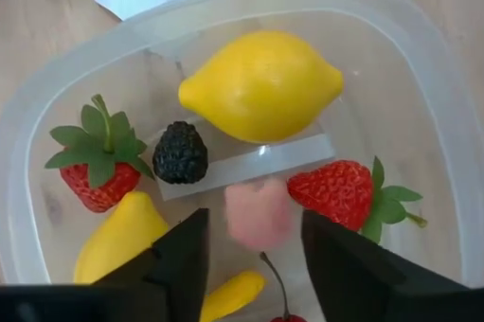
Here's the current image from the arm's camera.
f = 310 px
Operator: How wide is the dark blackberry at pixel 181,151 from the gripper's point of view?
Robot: 0.9 in
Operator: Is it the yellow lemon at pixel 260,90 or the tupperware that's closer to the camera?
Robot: the yellow lemon
